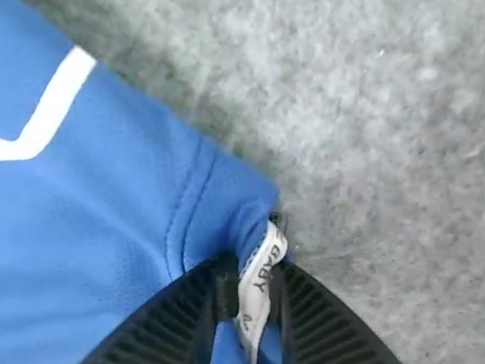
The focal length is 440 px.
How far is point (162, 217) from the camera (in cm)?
12.2
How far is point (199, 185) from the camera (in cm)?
11.9
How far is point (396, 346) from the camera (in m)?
0.15
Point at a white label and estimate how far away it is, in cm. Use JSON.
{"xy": [262, 251], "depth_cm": 12.1}
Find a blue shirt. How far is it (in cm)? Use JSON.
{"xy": [76, 251], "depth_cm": 12.3}
